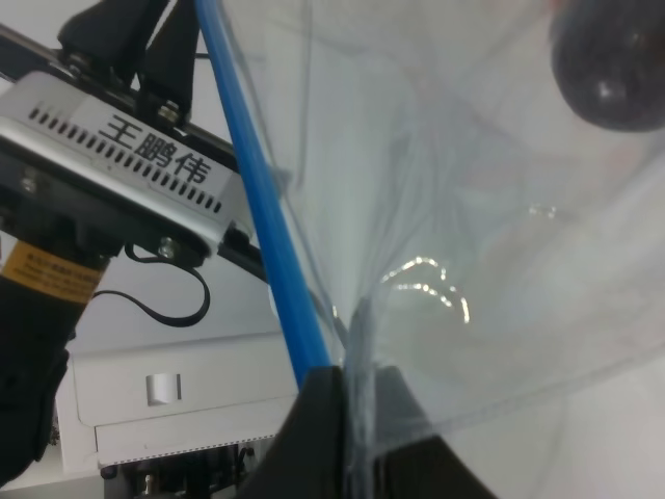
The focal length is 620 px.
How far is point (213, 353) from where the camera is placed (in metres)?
1.49

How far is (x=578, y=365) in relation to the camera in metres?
0.30

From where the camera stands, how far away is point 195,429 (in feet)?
5.20

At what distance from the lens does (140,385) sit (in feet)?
5.02

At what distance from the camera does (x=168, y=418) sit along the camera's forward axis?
158.3 centimetres

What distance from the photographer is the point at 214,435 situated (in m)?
1.59

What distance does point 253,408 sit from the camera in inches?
63.68

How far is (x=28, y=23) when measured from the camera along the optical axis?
61.1 centimetres

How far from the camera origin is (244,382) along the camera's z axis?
61.73 inches
